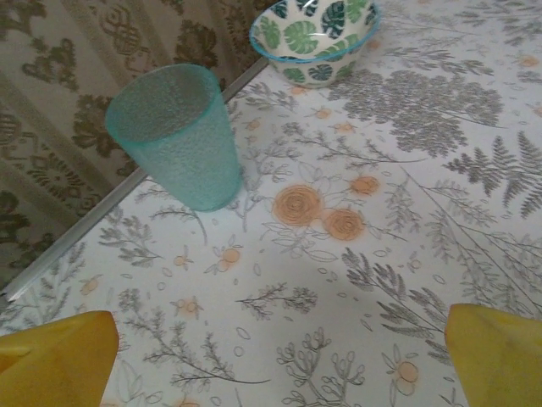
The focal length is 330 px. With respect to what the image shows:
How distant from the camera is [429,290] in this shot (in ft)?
0.688

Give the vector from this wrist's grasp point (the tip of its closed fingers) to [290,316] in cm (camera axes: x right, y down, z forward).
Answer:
(0.9, 4.0, 12.4)

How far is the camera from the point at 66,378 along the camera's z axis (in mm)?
74

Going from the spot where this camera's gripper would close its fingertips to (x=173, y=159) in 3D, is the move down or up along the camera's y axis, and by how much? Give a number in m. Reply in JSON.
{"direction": "up", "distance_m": 0.062}

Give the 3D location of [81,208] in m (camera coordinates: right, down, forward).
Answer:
(-0.215, 0.005, 0.366)

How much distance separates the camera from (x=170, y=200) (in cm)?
29.4

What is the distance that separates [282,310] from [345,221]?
0.081 m

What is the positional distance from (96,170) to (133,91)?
0.171 m

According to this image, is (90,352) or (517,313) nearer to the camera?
(90,352)

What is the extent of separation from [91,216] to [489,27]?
44.1cm

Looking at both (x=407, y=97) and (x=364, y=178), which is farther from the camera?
(x=407, y=97)

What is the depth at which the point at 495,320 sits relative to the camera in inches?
3.09

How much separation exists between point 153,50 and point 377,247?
305mm

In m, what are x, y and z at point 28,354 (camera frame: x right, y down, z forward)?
(-0.053, 0.032, 0.070)

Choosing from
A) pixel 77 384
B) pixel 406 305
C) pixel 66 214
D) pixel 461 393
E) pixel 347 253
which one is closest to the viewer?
pixel 77 384

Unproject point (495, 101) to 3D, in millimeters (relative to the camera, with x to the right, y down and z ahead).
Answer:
(194, -90, 285)

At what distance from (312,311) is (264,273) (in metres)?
0.044

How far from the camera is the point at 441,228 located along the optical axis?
23.1 centimetres

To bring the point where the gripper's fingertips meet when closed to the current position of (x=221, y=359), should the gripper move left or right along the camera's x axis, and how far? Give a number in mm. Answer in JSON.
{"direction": "left", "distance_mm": 35}

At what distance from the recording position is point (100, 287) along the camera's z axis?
258mm

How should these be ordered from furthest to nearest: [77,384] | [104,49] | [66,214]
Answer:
[66,214] > [104,49] > [77,384]

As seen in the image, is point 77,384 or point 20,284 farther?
point 20,284

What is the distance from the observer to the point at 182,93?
240 mm

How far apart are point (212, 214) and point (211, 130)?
88 millimetres

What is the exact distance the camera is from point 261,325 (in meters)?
0.218

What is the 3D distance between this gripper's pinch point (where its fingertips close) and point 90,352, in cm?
5.0

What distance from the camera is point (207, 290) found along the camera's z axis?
0.239m
